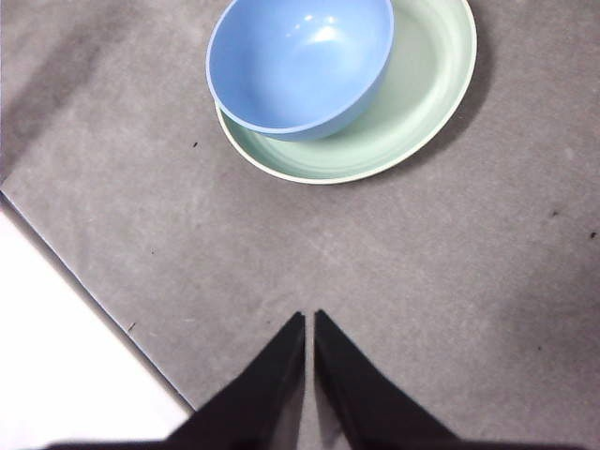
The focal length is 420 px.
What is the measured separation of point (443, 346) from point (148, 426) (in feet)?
0.72

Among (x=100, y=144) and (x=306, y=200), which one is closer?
(x=306, y=200)

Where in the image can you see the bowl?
(300, 61)

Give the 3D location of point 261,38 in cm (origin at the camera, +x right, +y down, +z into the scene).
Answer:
(-3.8, -15.0, 34.5)

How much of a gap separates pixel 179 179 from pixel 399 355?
228 millimetres

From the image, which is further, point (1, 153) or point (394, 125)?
point (1, 153)

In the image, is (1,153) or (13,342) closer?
(13,342)

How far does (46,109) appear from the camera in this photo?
1.426 ft

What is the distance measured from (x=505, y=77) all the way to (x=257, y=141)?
19.0 cm

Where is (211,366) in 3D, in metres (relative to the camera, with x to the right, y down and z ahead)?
(-0.070, 0.104, 0.309)

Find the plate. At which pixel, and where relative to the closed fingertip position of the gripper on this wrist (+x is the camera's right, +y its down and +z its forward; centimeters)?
(427,79), offset (8.9, -13.9, 19.6)

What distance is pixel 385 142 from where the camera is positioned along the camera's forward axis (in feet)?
1.03

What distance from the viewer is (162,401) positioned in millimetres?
313

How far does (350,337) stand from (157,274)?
0.540ft

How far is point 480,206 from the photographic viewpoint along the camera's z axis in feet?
0.94

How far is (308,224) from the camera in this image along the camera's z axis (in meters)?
0.32

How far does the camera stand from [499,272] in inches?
10.69

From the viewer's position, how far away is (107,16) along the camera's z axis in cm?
44.7

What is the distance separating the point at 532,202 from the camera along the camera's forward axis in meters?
0.28
